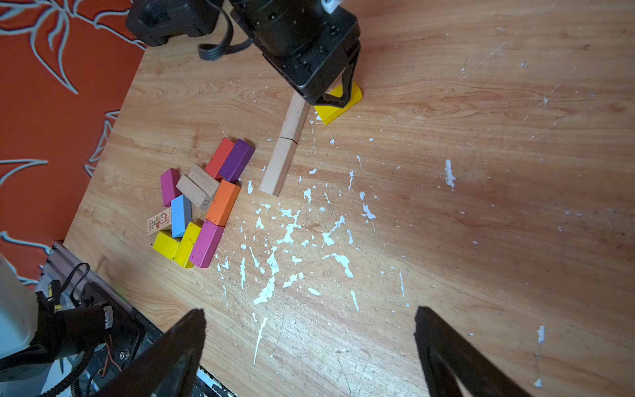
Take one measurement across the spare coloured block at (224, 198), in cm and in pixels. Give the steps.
True span ≈ 6.1 cm
Edge pixels: (214, 223), (232, 183)
Apparent span = sqrt((232 - 214)^2 + (223 - 183)^2) = 44 px
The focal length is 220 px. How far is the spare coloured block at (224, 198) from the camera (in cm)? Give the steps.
Depth = focal length * true span / apparent span = 220 * 6.1 / 44 = 30.5 cm
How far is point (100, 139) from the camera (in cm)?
56.2
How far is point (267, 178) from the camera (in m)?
0.307
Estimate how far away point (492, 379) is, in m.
0.059
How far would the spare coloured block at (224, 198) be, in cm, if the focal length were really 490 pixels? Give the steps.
Depth = focal length * true span / apparent span = 490 * 6.1 / 44 = 67.9 cm
